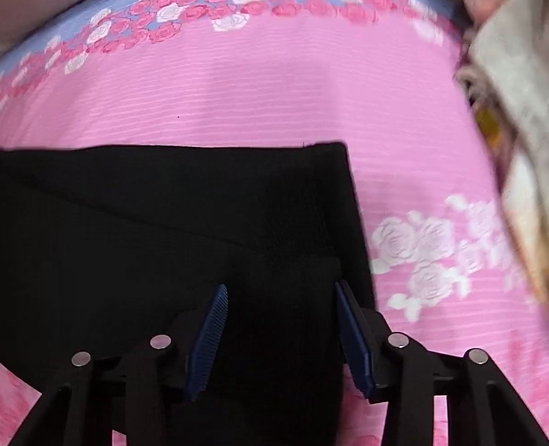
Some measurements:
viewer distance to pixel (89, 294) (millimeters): 139
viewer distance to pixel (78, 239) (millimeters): 151
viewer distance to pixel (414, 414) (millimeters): 47
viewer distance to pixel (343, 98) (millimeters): 181
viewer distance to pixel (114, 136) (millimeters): 192
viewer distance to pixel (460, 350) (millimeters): 118
